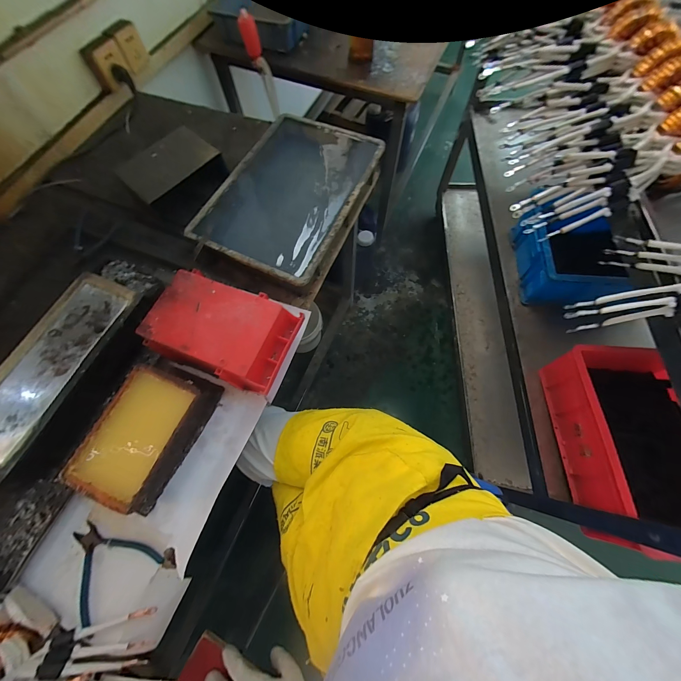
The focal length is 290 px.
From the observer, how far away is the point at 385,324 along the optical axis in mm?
1476

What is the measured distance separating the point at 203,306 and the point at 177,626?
1019 millimetres

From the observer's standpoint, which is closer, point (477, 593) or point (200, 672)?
point (477, 593)

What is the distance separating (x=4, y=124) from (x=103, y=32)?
37.4 centimetres

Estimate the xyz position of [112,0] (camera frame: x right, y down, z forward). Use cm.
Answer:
(-63.0, -93.7, 78.9)

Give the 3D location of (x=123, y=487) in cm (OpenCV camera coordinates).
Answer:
(-38.2, 26.0, 50.3)

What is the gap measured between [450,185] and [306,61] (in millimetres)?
1056

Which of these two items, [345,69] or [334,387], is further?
[334,387]

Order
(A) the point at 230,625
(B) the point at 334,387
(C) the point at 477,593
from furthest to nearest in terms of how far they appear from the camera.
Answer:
(B) the point at 334,387 > (A) the point at 230,625 > (C) the point at 477,593

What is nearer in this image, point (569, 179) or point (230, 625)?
point (569, 179)

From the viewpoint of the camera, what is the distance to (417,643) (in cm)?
19.3

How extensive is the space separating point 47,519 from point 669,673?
2.422ft

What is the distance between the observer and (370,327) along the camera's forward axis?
58.09 inches

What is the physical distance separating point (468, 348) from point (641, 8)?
996 mm

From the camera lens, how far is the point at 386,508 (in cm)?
37.9

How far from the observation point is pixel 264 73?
978 millimetres

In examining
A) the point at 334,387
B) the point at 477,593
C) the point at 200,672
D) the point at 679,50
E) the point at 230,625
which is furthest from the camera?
the point at 334,387

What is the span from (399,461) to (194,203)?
0.76 meters

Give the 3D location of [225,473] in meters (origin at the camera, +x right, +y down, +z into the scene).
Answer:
(-0.192, 0.222, 0.478)

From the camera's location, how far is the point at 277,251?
0.88 m

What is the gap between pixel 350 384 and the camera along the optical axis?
1378mm

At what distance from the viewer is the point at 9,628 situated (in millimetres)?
429

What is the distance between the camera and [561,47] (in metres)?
0.58
